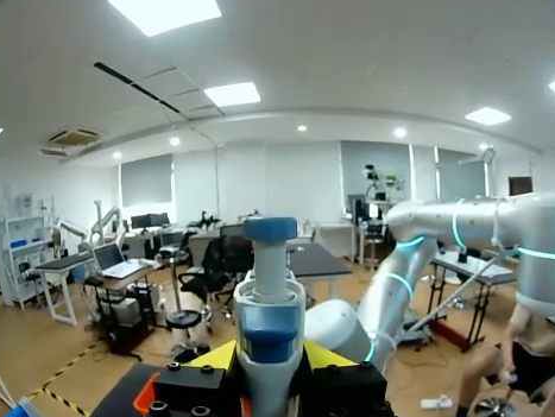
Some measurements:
What's the depth to the point at (x=403, y=164), in m? Use a full sentence.

From where the picture was taken, the point at (x=403, y=164) is about 5.14 m away.

What's the depth to the point at (x=320, y=201), in m? Use a full sentence.

From where the picture was taken, the point at (x=320, y=201) is about 5.22 m away.

What's the depth to the point at (x=177, y=216), in m? Use a full sentence.

From where the picture was taken, the point at (x=177, y=216) is about 5.32 m away.

